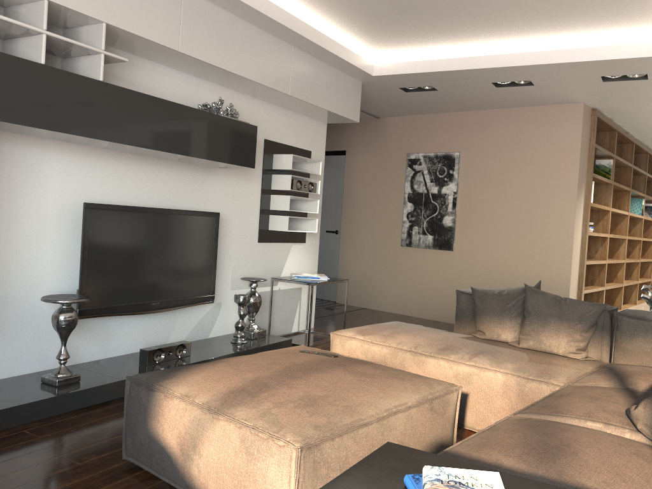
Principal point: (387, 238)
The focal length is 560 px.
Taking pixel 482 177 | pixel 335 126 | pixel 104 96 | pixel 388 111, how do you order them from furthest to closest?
1. pixel 335 126
2. pixel 388 111
3. pixel 482 177
4. pixel 104 96

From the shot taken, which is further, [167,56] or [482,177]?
[482,177]

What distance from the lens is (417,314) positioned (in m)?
6.90

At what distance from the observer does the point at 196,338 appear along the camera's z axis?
14.2 feet

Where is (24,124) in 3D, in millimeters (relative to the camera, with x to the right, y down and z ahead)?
(-1764, -556, 2722)

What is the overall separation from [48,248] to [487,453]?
282cm

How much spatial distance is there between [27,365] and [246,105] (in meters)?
2.49

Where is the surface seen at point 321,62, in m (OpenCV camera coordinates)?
(-0.57, -1.54, 4.91)

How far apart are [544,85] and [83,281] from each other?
413 centimetres

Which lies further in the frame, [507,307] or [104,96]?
[507,307]

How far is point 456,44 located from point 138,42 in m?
2.58

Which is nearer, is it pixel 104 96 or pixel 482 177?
pixel 104 96

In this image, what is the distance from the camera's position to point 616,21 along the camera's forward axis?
4062 mm

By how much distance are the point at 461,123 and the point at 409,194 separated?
1.07m

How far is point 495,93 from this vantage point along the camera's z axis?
222 inches

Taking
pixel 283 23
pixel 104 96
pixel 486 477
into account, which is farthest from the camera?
pixel 283 23

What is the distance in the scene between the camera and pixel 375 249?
24.0ft

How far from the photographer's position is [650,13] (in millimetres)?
3876

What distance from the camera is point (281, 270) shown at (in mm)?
5218

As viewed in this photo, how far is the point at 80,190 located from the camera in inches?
134

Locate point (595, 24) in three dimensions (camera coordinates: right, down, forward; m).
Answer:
(1.54, -1.59, 4.15)

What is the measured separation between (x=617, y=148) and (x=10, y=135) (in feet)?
22.7

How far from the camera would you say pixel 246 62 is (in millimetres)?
4061
